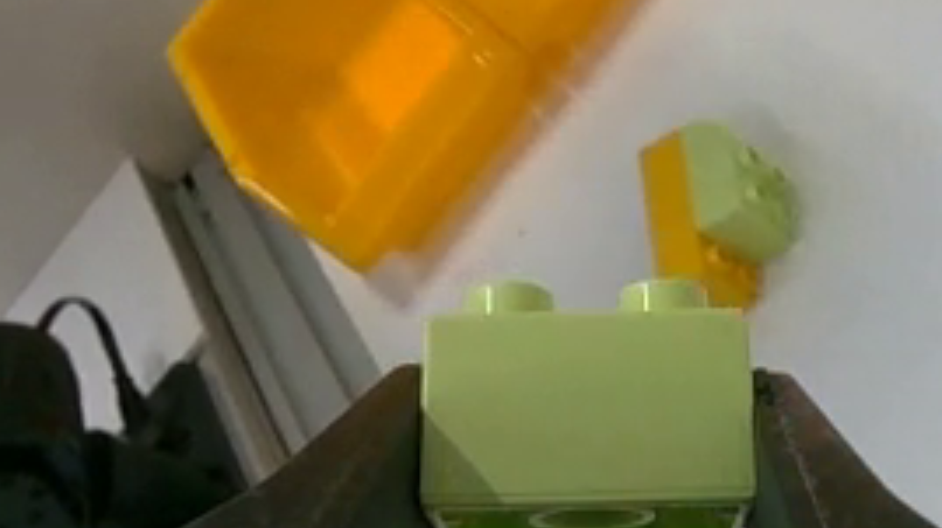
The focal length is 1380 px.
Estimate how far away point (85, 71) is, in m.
0.795
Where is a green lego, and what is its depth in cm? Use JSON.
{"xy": [590, 438], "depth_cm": 13.0}
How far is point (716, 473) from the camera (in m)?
0.129
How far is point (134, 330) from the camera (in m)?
0.740
